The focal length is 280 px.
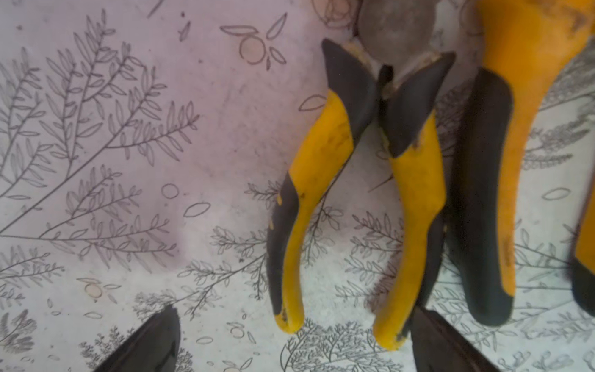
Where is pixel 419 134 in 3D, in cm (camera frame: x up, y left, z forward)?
(1.3, -3.2, 7.5)

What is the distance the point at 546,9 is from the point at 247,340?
0.144 metres

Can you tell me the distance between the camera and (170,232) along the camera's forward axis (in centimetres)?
11.0

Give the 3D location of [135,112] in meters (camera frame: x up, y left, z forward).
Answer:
(0.023, 0.054, 0.093)

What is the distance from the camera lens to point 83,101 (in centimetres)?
9.2

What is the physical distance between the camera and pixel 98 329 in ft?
0.424

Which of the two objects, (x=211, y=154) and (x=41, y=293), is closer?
(x=211, y=154)

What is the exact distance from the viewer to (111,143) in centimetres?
9.7

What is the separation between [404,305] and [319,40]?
8.7cm

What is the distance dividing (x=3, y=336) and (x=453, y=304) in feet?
0.655

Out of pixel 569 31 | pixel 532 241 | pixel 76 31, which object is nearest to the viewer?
pixel 569 31

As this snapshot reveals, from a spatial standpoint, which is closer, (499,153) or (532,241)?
(499,153)

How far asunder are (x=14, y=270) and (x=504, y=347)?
209 mm

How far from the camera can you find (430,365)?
95 millimetres

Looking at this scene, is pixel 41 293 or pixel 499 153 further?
pixel 41 293

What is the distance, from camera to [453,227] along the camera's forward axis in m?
0.098

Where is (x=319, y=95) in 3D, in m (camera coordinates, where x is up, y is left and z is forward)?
(0.027, -0.007, 0.091)

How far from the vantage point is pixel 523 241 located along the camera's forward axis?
0.110 m

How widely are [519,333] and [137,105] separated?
0.170m

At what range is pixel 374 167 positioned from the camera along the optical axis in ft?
0.328

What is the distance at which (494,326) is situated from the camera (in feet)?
0.352

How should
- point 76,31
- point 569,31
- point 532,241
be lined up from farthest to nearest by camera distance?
point 532,241 > point 76,31 > point 569,31

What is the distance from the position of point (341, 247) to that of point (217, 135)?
6.1 cm
